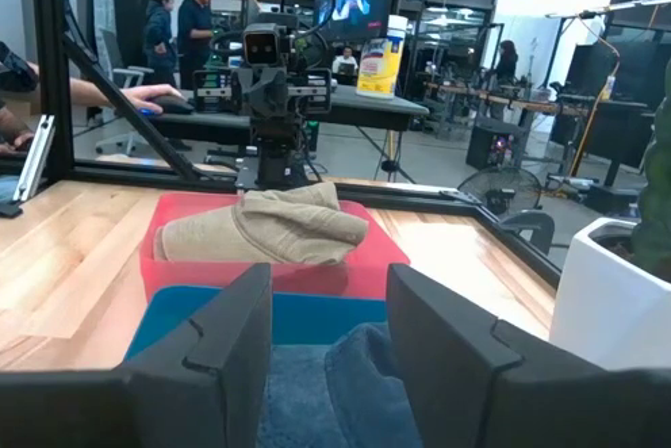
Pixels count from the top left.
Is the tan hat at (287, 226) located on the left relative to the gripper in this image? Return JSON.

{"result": true}

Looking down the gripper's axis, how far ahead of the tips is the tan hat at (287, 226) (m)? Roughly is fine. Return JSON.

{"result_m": 0.31}

